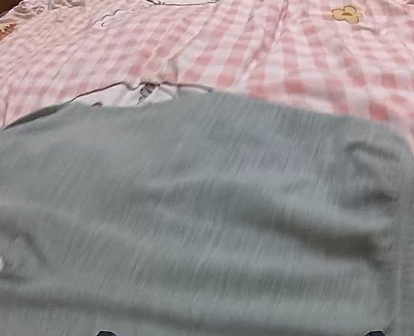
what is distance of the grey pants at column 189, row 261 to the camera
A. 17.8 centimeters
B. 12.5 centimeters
A.

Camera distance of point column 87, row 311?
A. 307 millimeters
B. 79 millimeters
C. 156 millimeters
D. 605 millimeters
C.

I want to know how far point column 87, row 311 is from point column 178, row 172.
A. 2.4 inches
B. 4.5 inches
B.

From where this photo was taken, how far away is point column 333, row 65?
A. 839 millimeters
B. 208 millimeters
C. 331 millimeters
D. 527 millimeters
C.

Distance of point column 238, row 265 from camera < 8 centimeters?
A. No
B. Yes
A.

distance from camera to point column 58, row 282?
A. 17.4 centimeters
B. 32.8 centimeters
A.

